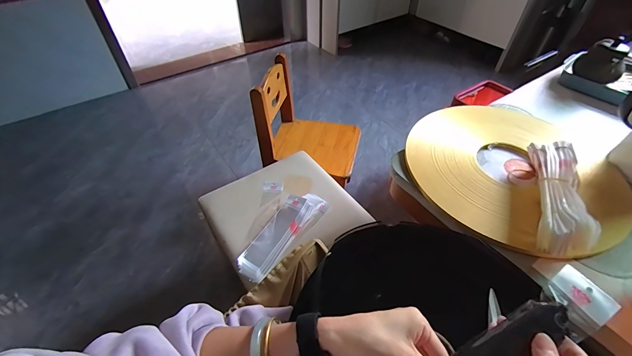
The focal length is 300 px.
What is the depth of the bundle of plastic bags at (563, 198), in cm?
48.9
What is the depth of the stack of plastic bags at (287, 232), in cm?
69.0
